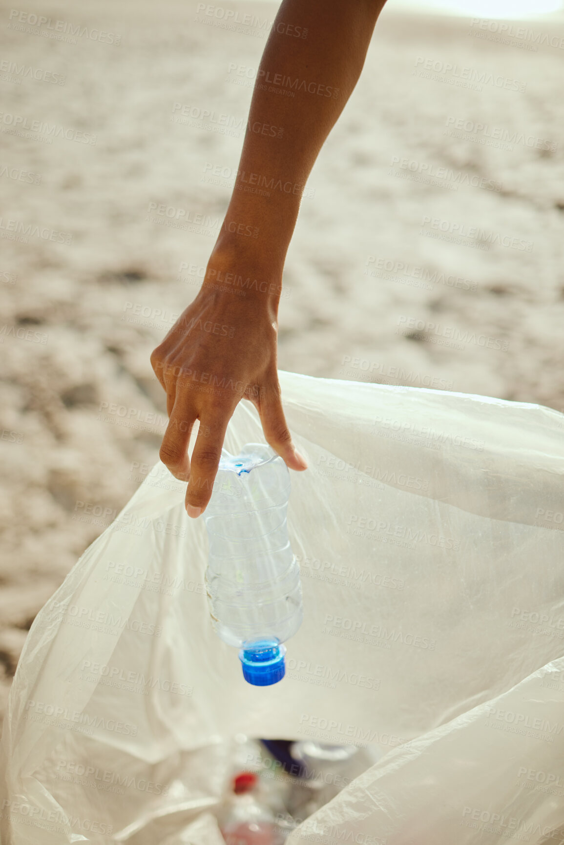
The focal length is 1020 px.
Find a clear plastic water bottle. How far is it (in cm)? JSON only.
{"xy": [253, 561], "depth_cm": 73.6}
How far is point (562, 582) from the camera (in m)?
0.644
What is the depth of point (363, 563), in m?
0.707
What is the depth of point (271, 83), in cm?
55.8
